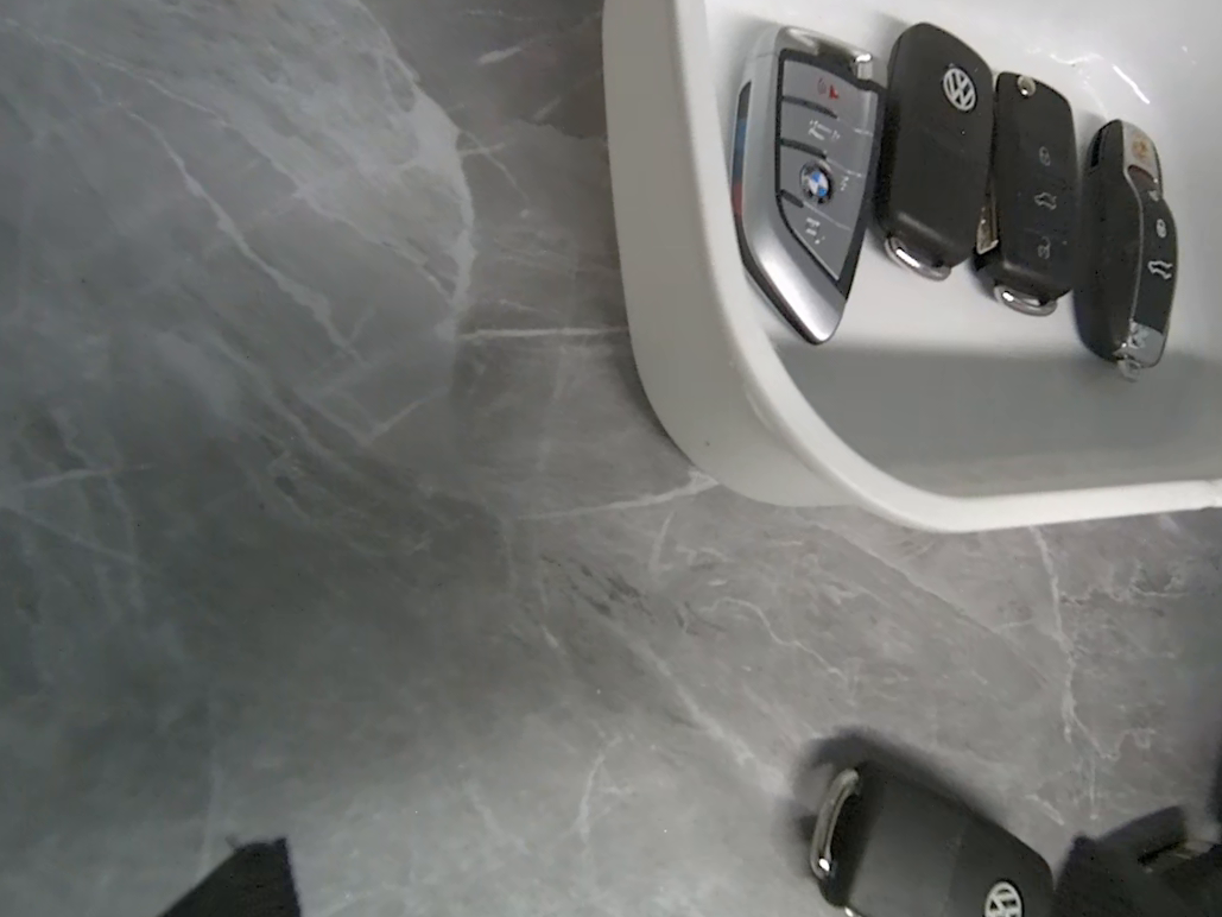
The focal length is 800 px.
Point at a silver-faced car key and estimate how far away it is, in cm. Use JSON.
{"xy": [804, 146], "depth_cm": 19.8}
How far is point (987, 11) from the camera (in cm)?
25.1
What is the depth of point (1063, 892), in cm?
9.5
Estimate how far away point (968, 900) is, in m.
0.186
